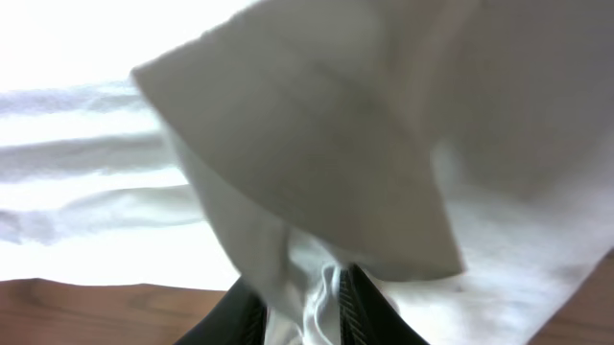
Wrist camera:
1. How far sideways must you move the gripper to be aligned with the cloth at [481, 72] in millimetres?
Right 55 millimetres
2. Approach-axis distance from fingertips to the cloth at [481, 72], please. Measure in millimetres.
Around 30 millimetres
